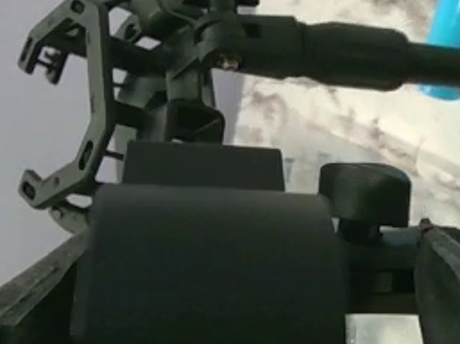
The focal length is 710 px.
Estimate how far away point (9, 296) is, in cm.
10.5
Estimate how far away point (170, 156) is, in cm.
17.2
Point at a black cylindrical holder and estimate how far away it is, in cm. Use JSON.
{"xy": [210, 309], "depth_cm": 9.9}
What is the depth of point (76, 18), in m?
0.267
